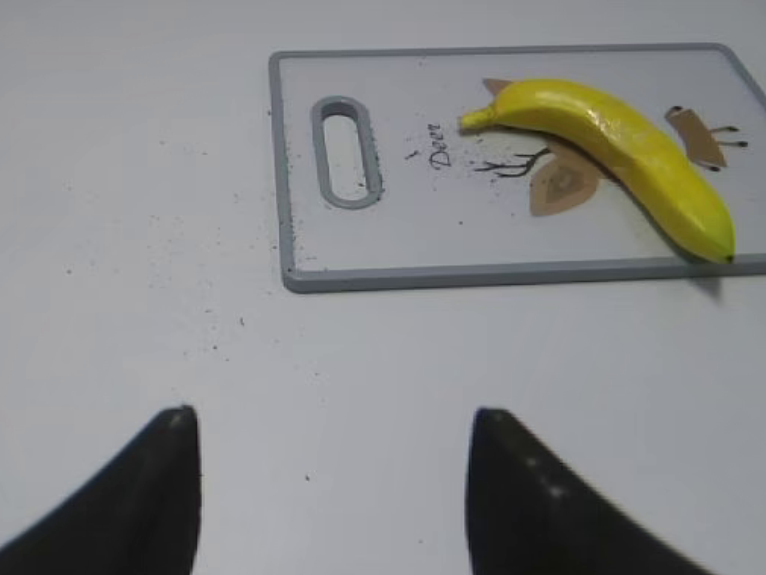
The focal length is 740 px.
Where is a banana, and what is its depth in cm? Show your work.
Position in the image: (568, 109)
Opposite edges: (499, 92), (730, 217)
Size in pixels = sqrt((730 - 499)**2 + (217 - 92)**2) = 263 px
True size ~ 16.6 cm
Distance from the camera = focal length * true size / size in pixels = 740 * 16.6 / 263 = 46.7 cm
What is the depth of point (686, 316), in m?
0.430
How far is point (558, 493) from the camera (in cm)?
9.1
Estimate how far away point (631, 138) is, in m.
0.472
